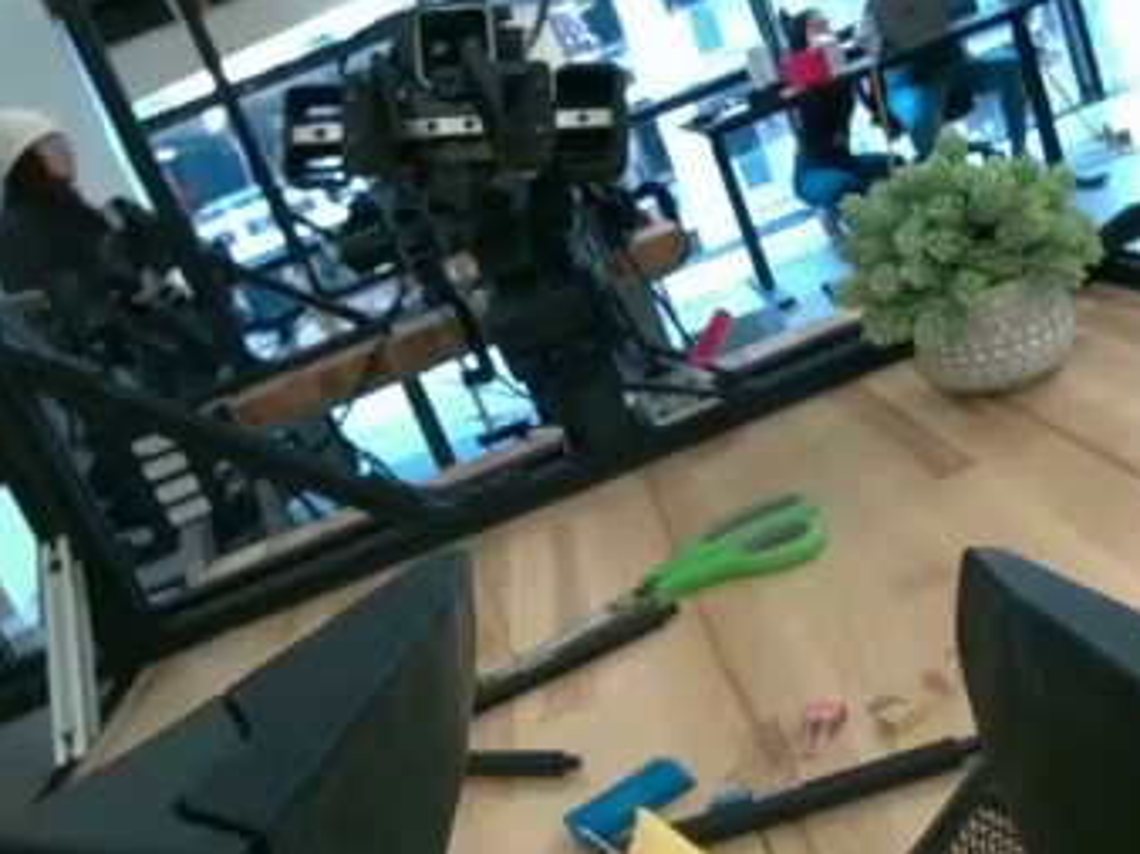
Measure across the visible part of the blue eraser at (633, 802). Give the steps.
True span ≈ 4.7 cm
Edges: (575, 839), (683, 771)
Span in the image = √((683 − 575)² + (839 − 771)²) = 128 px
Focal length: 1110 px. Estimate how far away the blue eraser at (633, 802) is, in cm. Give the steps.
Distance = focal length × true span ÷ span in the image = 1110 × 4.7 ÷ 128 = 40.8 cm
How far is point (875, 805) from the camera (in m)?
0.366
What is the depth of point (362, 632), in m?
0.084
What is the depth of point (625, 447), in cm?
77.1
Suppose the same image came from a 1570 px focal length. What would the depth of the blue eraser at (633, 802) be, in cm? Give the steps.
Distance = focal length × true span ÷ span in the image = 1570 × 4.7 ÷ 128 = 57.6 cm
